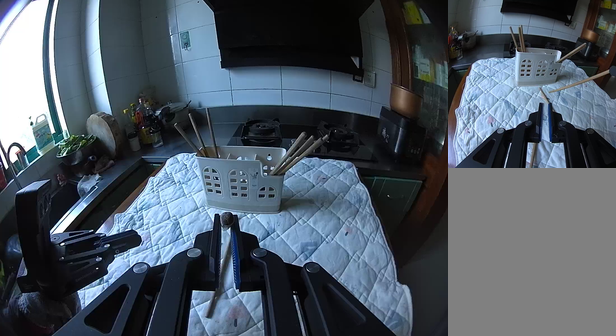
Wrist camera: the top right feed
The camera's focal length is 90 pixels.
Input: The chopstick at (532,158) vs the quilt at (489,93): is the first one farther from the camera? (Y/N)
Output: N
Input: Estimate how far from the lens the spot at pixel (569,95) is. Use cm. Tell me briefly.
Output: Seen from the camera, the spot at pixel (569,95) lies at a depth of 35.5 cm.
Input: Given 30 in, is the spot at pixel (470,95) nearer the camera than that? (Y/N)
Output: Y
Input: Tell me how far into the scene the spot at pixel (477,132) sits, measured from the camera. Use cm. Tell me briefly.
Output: The spot at pixel (477,132) has a depth from the camera of 19.3 cm.
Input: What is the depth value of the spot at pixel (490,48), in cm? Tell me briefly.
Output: The distance between the lens and the spot at pixel (490,48) is 80.2 cm.
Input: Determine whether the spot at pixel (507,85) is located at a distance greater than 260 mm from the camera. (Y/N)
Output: Y
